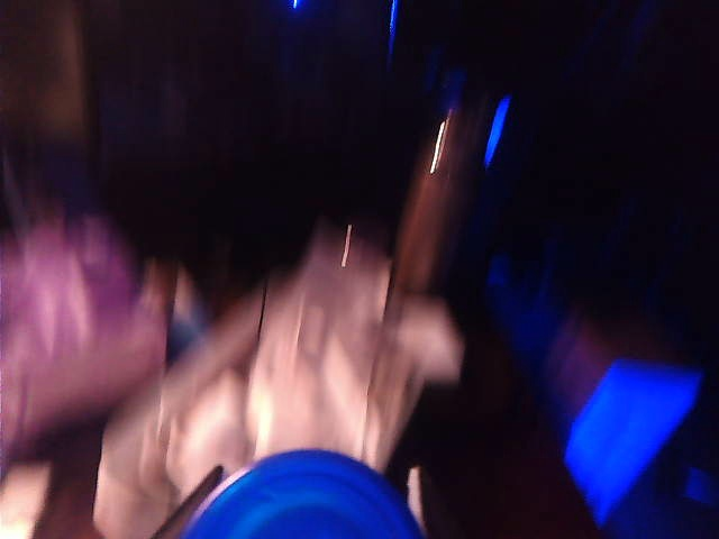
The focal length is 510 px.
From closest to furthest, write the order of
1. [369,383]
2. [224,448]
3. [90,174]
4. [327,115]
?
[224,448], [369,383], [90,174], [327,115]

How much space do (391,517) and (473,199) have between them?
0.468 metres

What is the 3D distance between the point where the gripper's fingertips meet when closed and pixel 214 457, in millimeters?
263

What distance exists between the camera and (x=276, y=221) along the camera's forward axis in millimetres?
669

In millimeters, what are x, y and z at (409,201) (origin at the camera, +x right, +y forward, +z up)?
(43, 540, 74)

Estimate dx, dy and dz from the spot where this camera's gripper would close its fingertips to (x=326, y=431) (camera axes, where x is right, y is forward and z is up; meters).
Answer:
(-0.020, 0.260, -0.074)

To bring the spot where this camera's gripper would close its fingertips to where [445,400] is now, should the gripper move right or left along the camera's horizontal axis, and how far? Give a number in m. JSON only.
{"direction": "right", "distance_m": 0.083}

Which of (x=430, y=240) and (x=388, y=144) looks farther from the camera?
(x=388, y=144)

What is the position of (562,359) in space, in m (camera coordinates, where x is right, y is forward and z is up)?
(0.228, 0.604, -0.105)

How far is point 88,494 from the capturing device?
34.8cm

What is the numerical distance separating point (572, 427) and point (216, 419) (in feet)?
1.355

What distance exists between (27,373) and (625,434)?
581 mm

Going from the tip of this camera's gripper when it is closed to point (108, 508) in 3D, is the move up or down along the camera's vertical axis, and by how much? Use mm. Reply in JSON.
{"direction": "down", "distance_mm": 97}

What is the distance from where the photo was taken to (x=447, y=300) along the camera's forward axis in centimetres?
62.3

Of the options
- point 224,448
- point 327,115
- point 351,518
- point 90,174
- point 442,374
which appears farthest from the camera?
point 327,115

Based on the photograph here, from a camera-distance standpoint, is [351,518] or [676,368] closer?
[351,518]

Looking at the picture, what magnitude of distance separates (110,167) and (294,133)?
0.285 metres

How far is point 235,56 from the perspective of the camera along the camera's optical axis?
81.8 cm

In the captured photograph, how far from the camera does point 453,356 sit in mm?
508

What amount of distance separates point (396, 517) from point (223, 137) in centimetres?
78.3

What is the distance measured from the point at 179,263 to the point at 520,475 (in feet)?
1.317

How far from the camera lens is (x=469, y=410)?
490mm

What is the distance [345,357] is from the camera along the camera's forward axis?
419 millimetres

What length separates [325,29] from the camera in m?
0.889

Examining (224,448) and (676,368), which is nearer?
(224,448)

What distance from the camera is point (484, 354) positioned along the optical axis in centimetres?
56.0

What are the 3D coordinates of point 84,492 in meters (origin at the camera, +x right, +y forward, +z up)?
(-0.193, 0.348, -0.151)
